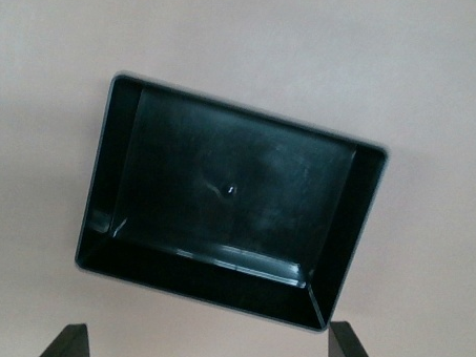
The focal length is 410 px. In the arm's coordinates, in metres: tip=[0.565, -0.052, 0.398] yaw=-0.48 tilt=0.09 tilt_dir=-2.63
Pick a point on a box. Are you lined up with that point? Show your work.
Box: pixel (351, 232)
Where the gripper would land: (239, 167)
Error right in the picture ≈ 0.140 m
Error up in the picture ≈ -0.072 m
Picture right, in the arm's axes = (cos(yaw), sin(yaw)) = (cos(-0.48), sin(-0.48)) = (0.887, -0.462)
Picture up, in the arm's axes = (-sin(yaw), cos(yaw)) = (0.462, 0.887)
Move = error right · picture right + error up · picture up = 0.140 · (0.887, -0.462) + (-0.072) · (0.462, 0.887) = (0.091, -0.129) m
New position = tip + move = (0.565, -0.052) + (0.091, -0.129) = (0.656, -0.181) m
Distance to move = √(0.091² + (-0.129)²) = 0.158 m
Lined up (within 0.02 m)? 0.158 ≥ 0.02, so no
